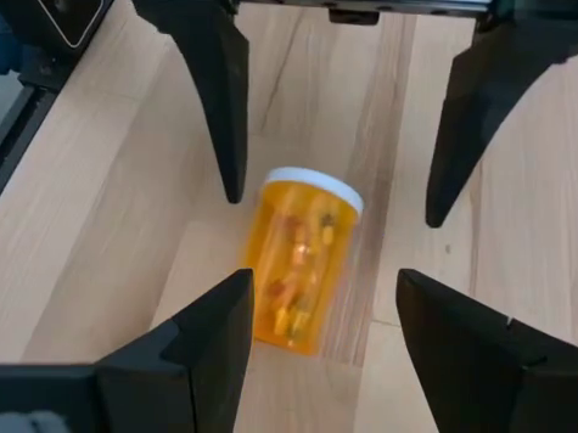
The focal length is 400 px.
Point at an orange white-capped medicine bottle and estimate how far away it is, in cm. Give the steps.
Pixel: (310, 206)
Edge pixels: (266, 340), (321, 173)
Apparent span = √((321 - 266)² + (340 - 173)²) = 176 px
Actual span ≈ 6.5 cm
Distance = focal length · actual span / apparent span = 400 · 6.5 / 176 = 14.8 cm
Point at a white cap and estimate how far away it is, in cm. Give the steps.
Pixel: (318, 179)
Edge pixels: (272, 171), (363, 202)
Apparent span = √((363 - 272)² + (202 - 171)²) = 96 px
Actual span ≈ 3.9 cm
Distance = focal length · actual span / apparent span = 400 · 3.9 / 96 = 16.2 cm
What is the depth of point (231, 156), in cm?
15.2
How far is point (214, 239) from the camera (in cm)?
18.6
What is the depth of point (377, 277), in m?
0.18
